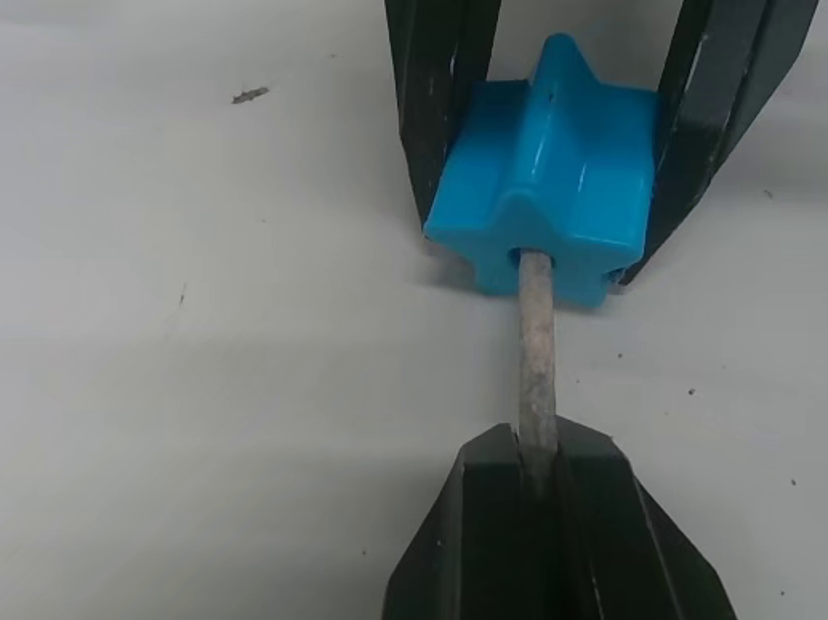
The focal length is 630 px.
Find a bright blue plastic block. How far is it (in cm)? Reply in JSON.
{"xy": [548, 172], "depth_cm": 8.6}
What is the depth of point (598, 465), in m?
0.077
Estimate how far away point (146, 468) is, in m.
0.105
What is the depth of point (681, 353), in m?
0.107
